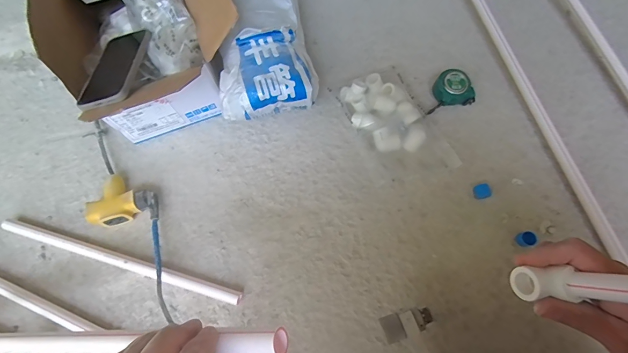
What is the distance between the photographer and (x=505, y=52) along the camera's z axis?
2.074 ft

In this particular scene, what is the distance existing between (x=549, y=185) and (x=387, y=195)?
27.7 cm

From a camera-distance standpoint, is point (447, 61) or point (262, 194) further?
point (447, 61)

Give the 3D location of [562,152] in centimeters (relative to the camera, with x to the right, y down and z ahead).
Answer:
(42.2, -4.1, 56.5)

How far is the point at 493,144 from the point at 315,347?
18.41 inches

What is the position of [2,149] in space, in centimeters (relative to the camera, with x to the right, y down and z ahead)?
(-61.5, -5.4, 65.8)

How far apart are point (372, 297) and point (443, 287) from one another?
0.378 feet

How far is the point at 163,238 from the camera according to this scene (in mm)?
584

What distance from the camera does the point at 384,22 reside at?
71.6cm

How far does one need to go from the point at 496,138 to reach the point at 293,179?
0.382m

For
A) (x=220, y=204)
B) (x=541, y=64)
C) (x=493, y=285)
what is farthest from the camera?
(x=541, y=64)

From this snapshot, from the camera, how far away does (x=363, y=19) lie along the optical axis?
2.398ft

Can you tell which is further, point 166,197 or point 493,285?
point 166,197

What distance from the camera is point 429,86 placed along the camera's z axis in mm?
649

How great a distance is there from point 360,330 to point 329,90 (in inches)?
16.96

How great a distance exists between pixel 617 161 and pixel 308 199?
0.543m

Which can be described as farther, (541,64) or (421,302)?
(541,64)

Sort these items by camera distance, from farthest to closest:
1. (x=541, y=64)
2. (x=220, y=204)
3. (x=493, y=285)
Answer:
(x=541, y=64), (x=220, y=204), (x=493, y=285)

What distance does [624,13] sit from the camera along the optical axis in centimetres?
67.3

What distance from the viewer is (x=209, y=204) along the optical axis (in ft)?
1.966

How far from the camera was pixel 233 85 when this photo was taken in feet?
1.790

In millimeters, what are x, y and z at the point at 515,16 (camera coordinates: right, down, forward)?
(429, -341, 707)

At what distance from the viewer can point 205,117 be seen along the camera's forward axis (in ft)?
2.122
